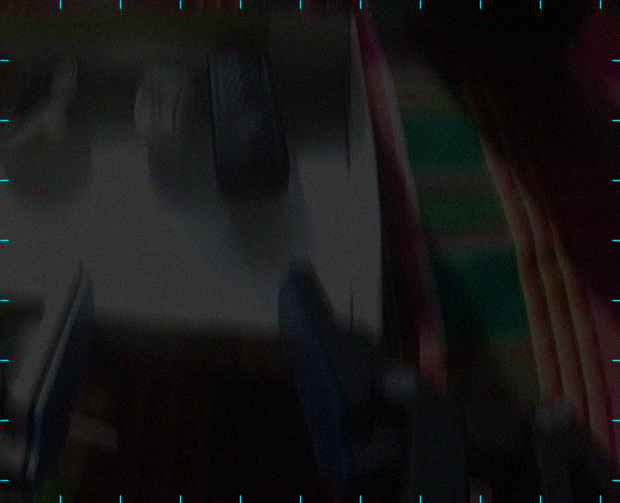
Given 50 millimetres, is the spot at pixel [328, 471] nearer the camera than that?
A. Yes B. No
B.
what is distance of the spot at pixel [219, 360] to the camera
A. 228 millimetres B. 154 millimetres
B.
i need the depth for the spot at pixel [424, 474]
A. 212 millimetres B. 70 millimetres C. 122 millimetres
B.
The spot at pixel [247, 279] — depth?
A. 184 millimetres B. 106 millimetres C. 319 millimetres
A.
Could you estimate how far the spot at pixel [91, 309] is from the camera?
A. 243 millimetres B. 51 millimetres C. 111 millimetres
C.
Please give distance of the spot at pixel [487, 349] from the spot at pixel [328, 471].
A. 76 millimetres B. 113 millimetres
B.
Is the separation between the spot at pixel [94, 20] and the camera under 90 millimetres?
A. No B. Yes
A.
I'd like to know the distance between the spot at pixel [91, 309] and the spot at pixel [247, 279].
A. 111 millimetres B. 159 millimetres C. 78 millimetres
C.
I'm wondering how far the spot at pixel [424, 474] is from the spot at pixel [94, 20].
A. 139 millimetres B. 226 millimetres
B.
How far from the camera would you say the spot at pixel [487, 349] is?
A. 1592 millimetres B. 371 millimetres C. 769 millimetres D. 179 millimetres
D.
